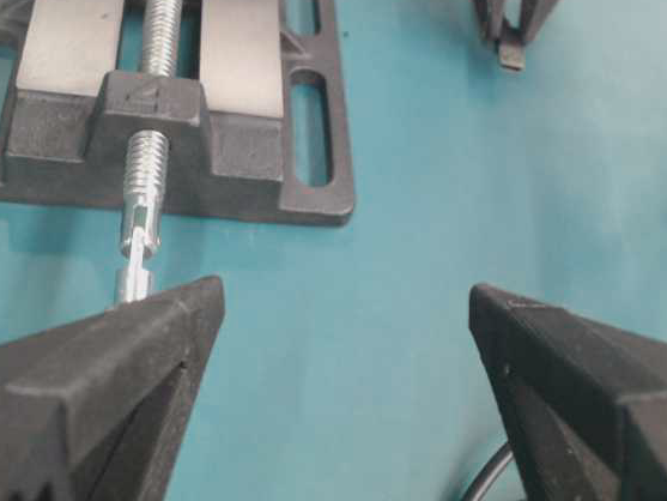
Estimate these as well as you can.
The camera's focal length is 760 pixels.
1. Now find how far the point at <630, 469> is from the point at <311, 346>. (in inches)
7.3in
2. depth of the point at <231, 174>
(in inches)
10.7in
3. Let me know the depth of the point at <311, 346>. (in inches)
10.7in
4. The point at <586, 369> — depth, in inches?
4.2in
5. What's the camera depth reading for the point at <630, 469>, in inches?
3.6in
